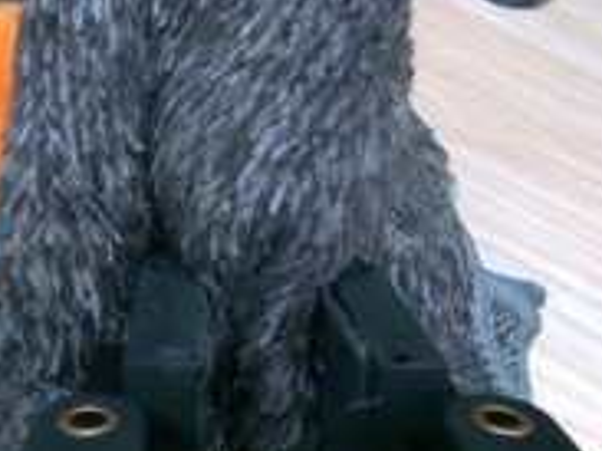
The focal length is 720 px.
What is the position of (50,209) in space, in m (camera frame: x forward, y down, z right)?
(0.088, -0.002, -0.032)

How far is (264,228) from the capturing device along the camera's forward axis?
0.088m

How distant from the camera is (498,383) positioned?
110 mm

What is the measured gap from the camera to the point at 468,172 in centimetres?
28.9

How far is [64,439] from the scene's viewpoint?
0.203 ft

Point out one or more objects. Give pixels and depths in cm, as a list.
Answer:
- grey sock (222, 64): 9.2 cm

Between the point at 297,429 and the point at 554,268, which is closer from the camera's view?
the point at 297,429

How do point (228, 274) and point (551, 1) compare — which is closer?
point (228, 274)

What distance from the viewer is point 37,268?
87 millimetres

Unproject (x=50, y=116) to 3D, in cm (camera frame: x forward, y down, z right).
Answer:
(9.0, -1.4, -3.2)

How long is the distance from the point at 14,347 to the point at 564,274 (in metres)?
0.231

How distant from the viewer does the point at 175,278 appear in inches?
3.49

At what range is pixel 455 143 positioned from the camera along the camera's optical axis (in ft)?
0.968

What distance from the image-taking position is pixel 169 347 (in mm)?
74

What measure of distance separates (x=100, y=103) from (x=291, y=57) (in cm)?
2.5

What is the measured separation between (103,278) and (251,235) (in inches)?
0.78

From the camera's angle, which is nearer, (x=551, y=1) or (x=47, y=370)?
(x=47, y=370)

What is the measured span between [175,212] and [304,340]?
0.023 meters
